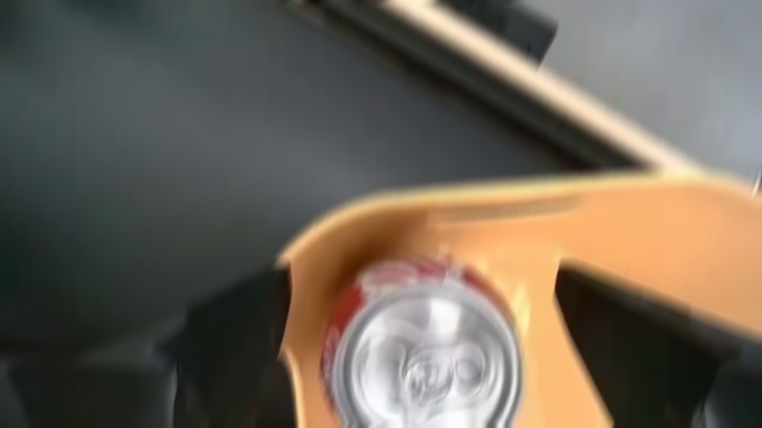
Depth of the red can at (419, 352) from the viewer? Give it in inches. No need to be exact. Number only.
4
